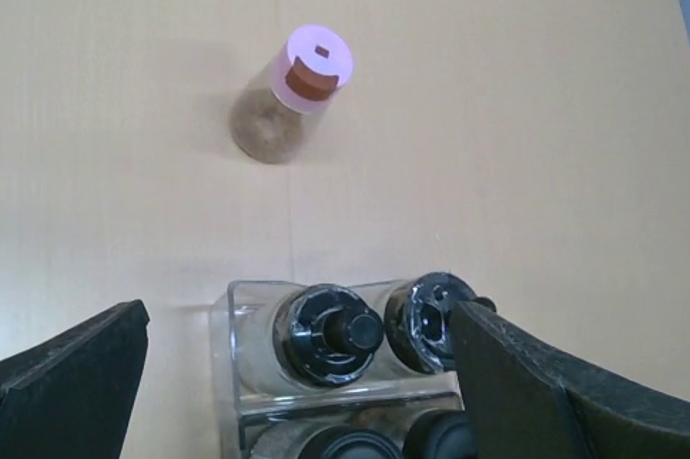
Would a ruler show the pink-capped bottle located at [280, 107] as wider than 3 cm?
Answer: yes
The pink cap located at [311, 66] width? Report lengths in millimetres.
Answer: 41 mm
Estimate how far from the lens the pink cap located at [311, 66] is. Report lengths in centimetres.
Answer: 34.9 cm
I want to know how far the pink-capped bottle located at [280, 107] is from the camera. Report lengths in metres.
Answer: 0.379 m
